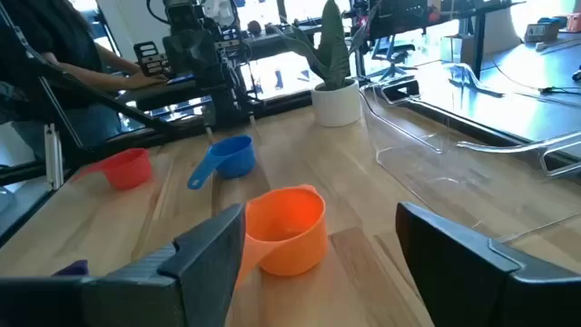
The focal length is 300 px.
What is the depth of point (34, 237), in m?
0.441
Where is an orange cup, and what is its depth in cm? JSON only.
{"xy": [283, 253], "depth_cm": 26.0}
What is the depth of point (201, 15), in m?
0.536
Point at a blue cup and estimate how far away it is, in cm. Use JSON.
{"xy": [229, 158], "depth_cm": 45.7}
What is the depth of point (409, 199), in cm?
35.5
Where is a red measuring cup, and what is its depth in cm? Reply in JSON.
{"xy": [125, 168], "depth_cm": 50.9}
